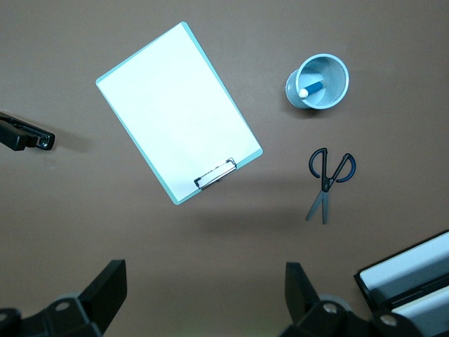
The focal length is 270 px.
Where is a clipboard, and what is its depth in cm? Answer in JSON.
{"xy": [165, 93], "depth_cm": 55.5}
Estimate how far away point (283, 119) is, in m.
0.56
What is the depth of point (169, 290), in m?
0.62
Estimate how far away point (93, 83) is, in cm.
55.7
